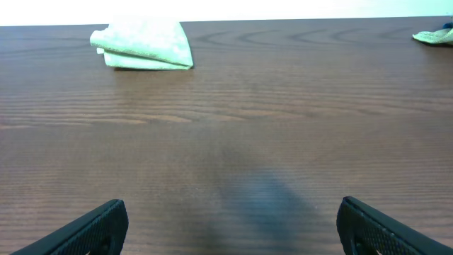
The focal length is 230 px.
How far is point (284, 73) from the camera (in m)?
0.401
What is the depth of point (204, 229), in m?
0.219
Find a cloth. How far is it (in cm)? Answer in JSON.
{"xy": [140, 44], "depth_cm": 37.0}
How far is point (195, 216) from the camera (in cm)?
22.7
